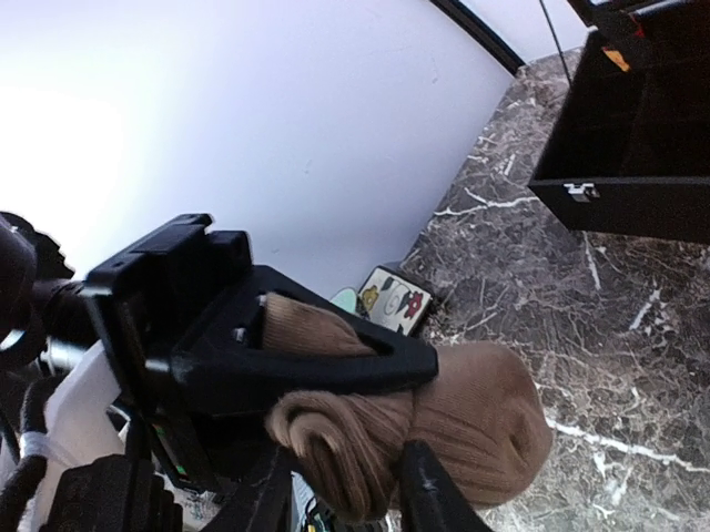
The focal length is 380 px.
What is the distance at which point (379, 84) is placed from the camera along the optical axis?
0.61 metres

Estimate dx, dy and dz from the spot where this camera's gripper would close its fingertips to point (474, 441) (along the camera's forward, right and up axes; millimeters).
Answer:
(5, 37, 1)

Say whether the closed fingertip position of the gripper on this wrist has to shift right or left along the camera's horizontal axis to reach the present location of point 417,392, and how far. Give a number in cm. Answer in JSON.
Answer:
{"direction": "right", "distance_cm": 2.1}

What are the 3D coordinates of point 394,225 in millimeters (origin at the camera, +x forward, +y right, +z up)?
(677, 89, 74)

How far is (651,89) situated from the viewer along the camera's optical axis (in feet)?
0.81

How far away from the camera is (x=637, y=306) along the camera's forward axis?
0.785 feet

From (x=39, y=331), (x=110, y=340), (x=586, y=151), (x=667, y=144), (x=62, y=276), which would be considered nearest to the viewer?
(x=110, y=340)

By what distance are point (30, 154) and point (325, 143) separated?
20.94 inches

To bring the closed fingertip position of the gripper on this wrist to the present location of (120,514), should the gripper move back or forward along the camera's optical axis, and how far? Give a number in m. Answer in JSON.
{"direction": "back", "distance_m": 0.034}

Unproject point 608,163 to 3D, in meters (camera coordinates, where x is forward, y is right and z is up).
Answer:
(0.315, 0.270, 0.106)

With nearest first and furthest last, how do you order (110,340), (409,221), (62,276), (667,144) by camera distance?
(110,340)
(62,276)
(667,144)
(409,221)

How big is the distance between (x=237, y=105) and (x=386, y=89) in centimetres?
25.8

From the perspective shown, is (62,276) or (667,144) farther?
(667,144)

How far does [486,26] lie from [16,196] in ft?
3.06

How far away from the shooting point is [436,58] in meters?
0.63

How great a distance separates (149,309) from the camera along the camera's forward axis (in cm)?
10.6

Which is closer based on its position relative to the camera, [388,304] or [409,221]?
[388,304]

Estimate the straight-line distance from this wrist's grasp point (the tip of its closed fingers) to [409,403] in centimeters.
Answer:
2.4

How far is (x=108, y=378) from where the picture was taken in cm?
10.3

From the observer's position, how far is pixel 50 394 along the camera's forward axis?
8.4 centimetres

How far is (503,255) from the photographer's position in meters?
0.42

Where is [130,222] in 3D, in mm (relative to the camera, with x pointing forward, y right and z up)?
(563, -357, 74)

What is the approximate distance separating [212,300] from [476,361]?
3.72 inches

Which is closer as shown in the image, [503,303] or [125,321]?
[125,321]

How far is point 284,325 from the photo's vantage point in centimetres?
12.6

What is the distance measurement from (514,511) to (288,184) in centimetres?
55.1

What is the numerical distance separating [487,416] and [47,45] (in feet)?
2.59
